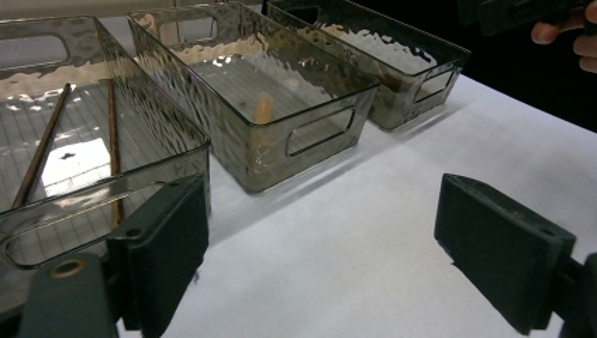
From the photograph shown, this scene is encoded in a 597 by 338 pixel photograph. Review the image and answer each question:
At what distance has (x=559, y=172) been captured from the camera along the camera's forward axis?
36.1 centimetres

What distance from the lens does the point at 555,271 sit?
6.2cm

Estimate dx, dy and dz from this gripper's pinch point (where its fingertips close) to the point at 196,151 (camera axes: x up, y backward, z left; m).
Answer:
(0.018, -0.080, 0.074)

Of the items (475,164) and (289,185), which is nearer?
(289,185)

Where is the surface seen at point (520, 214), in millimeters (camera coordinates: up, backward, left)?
(-11, -69, -51)

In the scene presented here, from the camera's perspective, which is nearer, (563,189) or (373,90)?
(373,90)

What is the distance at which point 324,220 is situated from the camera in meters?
0.26

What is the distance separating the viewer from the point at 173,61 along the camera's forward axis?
285mm

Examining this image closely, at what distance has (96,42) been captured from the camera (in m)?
0.34

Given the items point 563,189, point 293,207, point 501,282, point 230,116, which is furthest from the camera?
point 563,189

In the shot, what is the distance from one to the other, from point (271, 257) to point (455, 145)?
0.28 metres

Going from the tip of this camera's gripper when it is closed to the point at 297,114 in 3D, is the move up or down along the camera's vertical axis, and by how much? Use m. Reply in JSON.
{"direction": "up", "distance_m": 0.048}

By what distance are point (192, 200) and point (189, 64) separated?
1.308 ft

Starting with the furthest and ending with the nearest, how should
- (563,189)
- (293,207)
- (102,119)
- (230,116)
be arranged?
(563,189) > (102,119) > (293,207) > (230,116)

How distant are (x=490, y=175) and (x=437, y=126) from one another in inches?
3.72

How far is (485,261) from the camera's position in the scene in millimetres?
76

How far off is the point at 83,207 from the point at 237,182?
5.16 inches

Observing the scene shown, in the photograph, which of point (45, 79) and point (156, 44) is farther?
point (45, 79)

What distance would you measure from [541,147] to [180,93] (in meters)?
0.45

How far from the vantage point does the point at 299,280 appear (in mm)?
218

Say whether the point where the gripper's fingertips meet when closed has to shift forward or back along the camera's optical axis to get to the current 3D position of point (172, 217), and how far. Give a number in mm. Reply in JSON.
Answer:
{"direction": "back", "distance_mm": 38}

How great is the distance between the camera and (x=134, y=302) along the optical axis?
6.6 cm

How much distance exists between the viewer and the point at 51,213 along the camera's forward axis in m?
0.15

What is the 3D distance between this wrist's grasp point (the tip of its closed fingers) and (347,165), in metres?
0.21

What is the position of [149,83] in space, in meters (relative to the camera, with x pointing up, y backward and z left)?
(0.071, -0.254, 0.123)

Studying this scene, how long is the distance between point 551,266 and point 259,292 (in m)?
0.18

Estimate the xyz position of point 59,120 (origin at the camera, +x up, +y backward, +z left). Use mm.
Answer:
(49, -307, 241)
